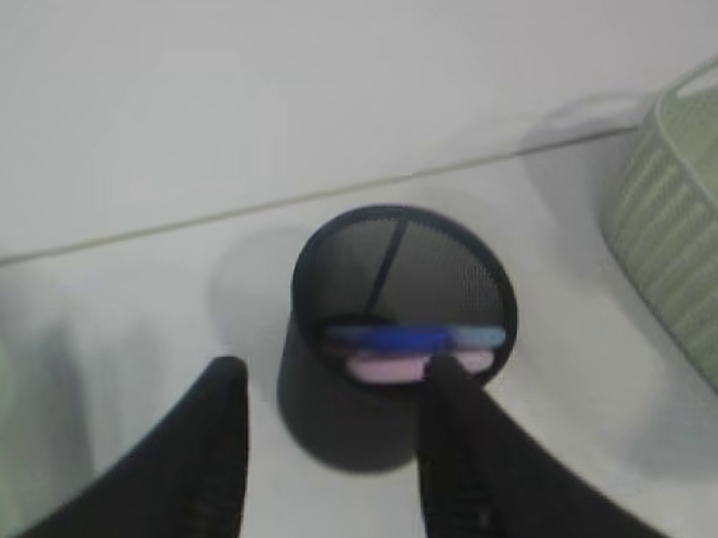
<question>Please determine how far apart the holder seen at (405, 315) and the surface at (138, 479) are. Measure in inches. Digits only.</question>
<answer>9.4</answer>
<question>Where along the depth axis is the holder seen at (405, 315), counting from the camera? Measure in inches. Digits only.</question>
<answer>12.4</answer>
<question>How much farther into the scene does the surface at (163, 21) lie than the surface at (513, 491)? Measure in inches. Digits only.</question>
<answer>14.2</answer>
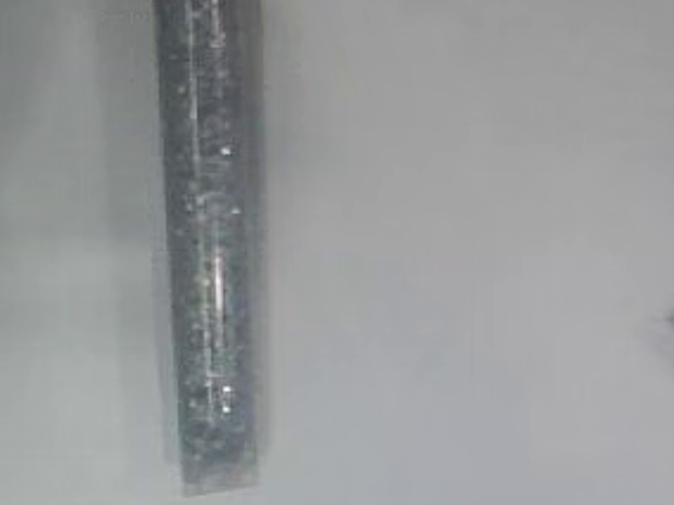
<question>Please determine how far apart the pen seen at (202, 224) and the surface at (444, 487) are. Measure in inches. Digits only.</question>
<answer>2.6</answer>
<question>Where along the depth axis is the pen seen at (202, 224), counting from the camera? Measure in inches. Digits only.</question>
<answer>8.0</answer>
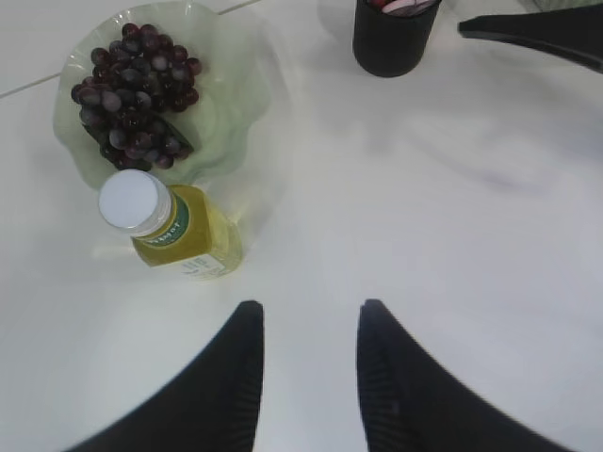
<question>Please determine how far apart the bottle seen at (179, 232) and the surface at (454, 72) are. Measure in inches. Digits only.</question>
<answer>14.0</answer>
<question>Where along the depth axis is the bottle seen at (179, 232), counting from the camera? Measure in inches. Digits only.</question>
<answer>13.0</answer>
